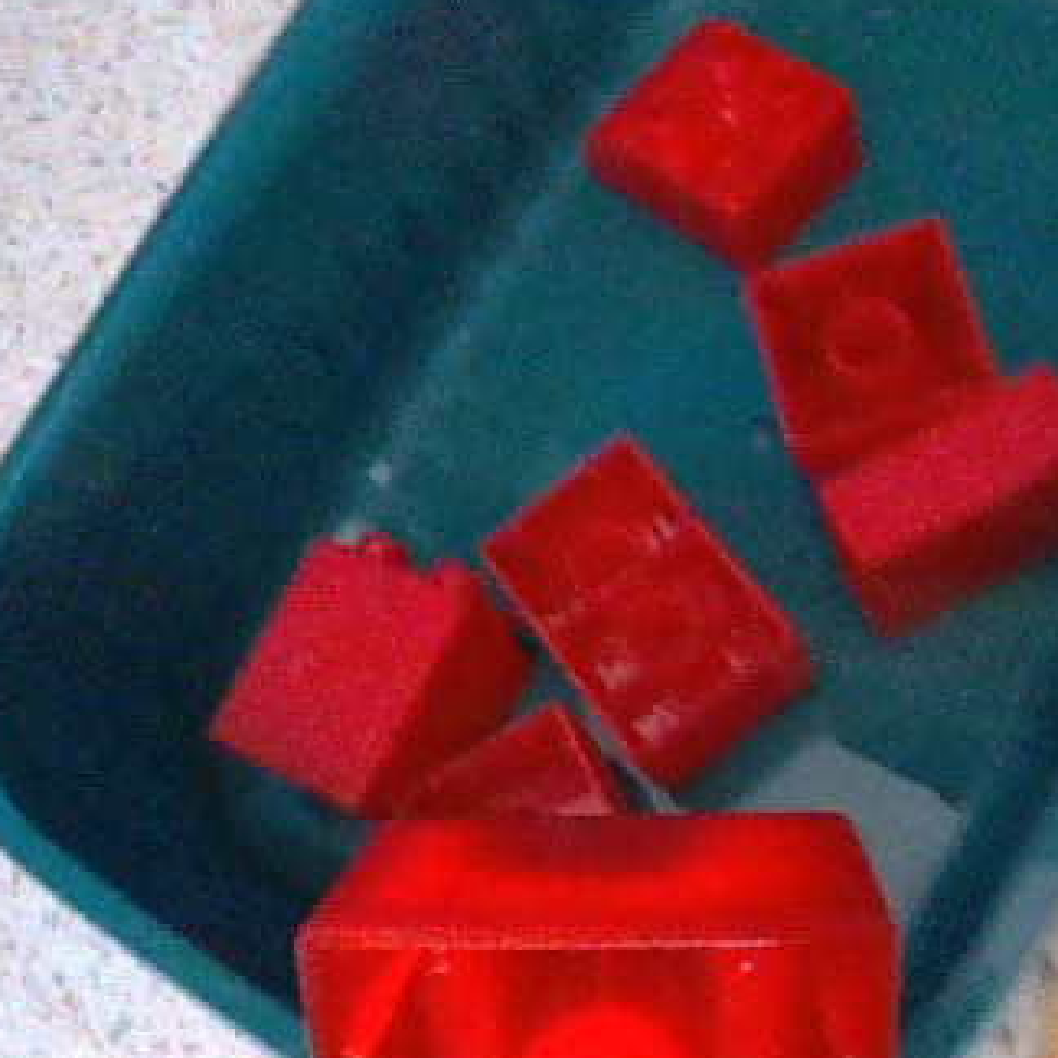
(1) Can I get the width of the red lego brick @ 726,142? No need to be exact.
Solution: About 4 cm.
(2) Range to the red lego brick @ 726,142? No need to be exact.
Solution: About 23 cm.
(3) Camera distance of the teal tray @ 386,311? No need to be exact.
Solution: About 24 cm.
